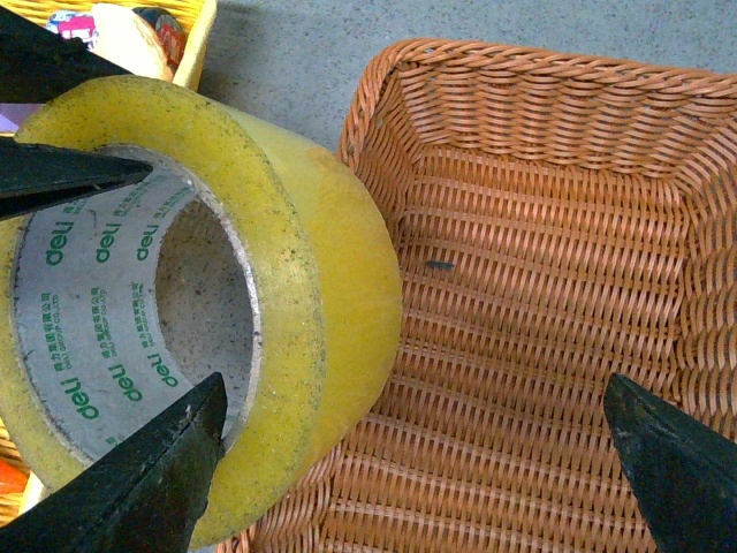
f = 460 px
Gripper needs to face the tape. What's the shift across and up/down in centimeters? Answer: Adjust 3.3cm left and 2.6cm up.
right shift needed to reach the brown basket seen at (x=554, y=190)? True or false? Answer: true
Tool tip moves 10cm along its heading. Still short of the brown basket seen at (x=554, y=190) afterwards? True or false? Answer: true
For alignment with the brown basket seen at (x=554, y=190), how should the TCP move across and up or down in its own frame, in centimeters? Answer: Move the gripper 10.6cm right and 2.3cm down.
